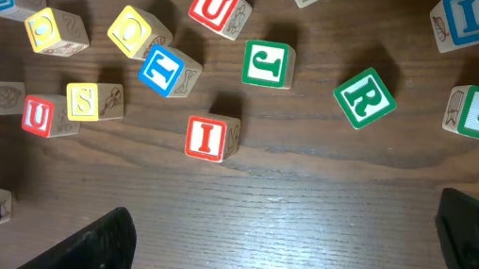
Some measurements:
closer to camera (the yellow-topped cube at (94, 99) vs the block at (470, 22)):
the block
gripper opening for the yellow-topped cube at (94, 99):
2.9 cm
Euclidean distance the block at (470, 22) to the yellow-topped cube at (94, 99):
26.8 cm
